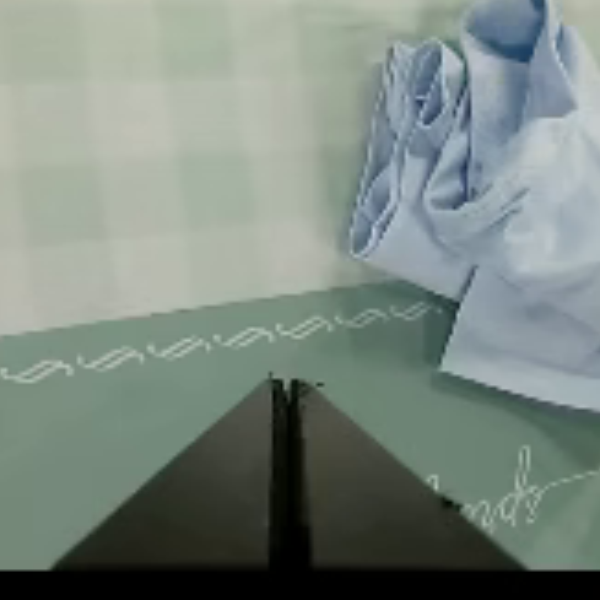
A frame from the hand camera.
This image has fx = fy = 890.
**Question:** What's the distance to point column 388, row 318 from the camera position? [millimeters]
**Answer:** About 473 millimeters

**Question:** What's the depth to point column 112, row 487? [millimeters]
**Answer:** About 407 millimeters

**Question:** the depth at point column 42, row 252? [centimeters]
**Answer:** About 40.5 centimeters

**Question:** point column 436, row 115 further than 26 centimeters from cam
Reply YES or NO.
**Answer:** YES

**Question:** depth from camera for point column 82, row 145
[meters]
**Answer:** About 0.416 meters

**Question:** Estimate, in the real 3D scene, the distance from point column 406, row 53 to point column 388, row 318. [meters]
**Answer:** About 0.143 meters

